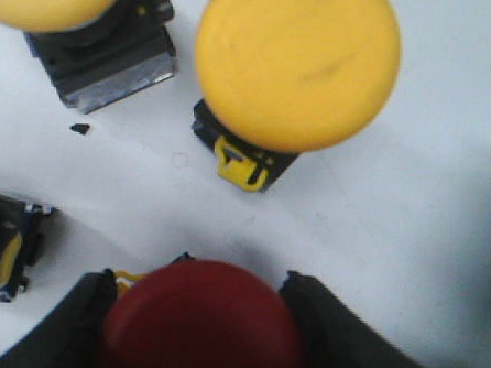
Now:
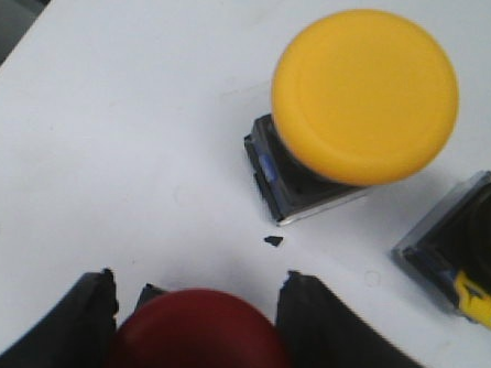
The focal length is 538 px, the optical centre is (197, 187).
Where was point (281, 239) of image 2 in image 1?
[88, 127]
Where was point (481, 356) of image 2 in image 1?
[284, 227]
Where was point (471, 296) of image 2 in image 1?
[229, 159]
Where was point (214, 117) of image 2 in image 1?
hidden
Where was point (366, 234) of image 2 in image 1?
[173, 116]
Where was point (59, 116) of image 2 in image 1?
out of view
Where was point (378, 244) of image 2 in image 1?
[185, 125]
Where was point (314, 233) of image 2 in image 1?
[121, 118]
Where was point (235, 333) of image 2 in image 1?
out of view
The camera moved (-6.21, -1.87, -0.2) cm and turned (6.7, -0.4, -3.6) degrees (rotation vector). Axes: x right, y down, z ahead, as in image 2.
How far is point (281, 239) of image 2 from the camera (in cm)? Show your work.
Same point in image 1: (88, 127)
Lens distortion: small
With the camera's turn undone = (88, 127) rotated by (-6.7, 0.4, 3.6) degrees = (95, 184)
Disparity in x = 95 - 281 = -186 px
Pixels from centre = 95 - 197 = -102 px
Depth = (focal length * move right - pixels from centre * move ahead) / disparity = (538 * (-6.21) - (-102) * (-0.2)) / (-186) = (-3340.98 - 20.4) / (-186) = -3361.38 / (-186) = 18.1 cm
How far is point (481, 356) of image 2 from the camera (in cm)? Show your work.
Same point in image 1: (284, 227)
Lens distortion: small
With the camera's turn undone = (284, 227) rotated by (-6.7, 0.4, 3.6) degrees = (285, 297)
Disparity in x = 285 - 481 = -196 px
Pixels from centre = 285 - 197 = 88 px
Depth = (focal length * move right - pixels from centre * move ahead) / disparity = (538 * (-6.21) - 88 * (-0.2)) / (-196) = (-3340.98 - (-17.6)) / (-196) = -3323.38 / (-196) = 17.0 cm
